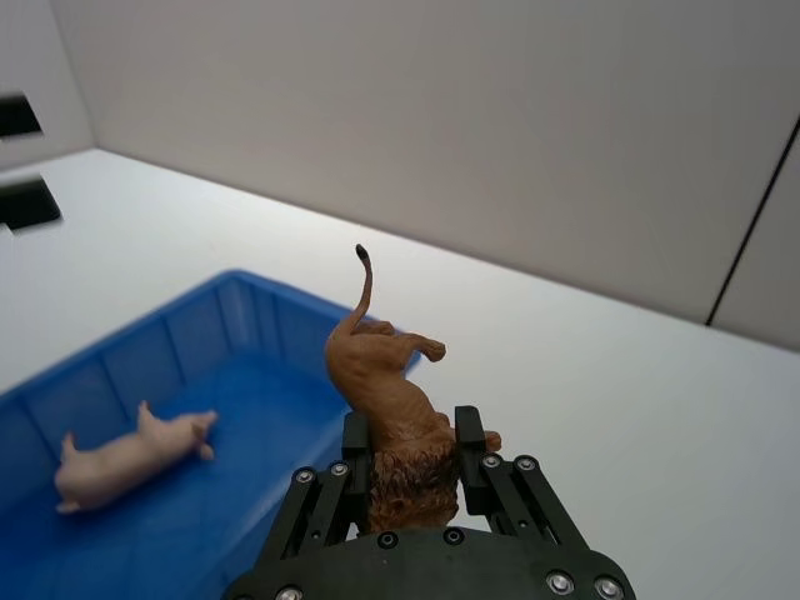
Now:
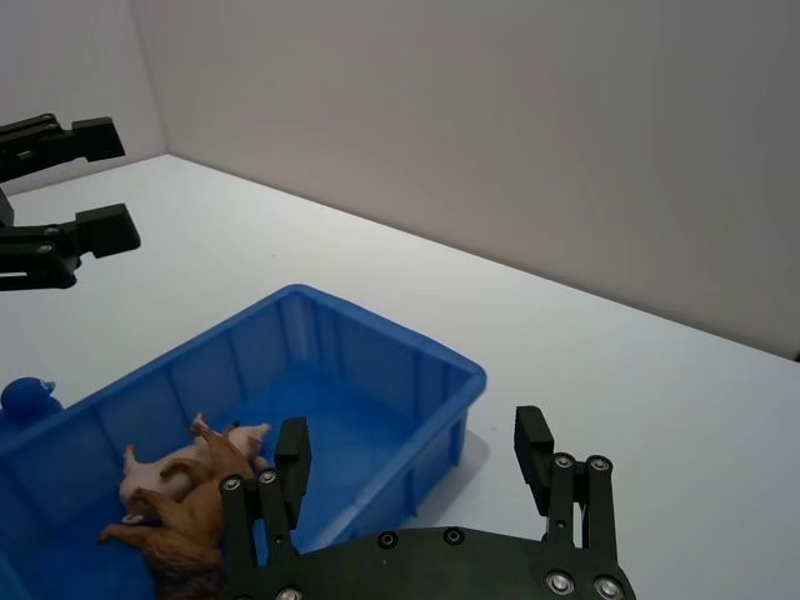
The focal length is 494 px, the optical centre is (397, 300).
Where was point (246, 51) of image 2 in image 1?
[176, 40]
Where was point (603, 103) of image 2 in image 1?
[524, 90]
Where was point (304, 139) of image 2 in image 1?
[239, 130]
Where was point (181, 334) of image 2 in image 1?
[117, 327]
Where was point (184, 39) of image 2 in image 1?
[108, 26]
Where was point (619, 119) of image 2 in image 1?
[540, 106]
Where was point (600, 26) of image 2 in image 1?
[519, 18]
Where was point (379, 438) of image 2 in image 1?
[321, 415]
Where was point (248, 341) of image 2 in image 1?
[185, 328]
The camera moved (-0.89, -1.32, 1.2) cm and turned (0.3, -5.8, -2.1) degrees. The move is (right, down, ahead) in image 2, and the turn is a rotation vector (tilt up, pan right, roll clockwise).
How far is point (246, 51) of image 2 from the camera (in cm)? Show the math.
Match in image 1: (176, 40)
Lens distortion: small
With the camera's turn undone = (176, 40) rotated by (-0.3, 5.8, 2.1) degrees = (243, 46)
Parallax in y = 46 - 51 = -5 px, too small to triangulate
Depth ≈ 63.6 cm
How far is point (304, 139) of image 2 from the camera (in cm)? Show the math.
Match in image 1: (239, 130)
Lens distortion: small
With the camera's turn undone = (239, 130) rotated by (-0.3, 5.8, 2.1) degrees = (299, 133)
Parallax in y = 133 - 139 = -6 px, too small to triangulate
Depth ≈ 64.8 cm
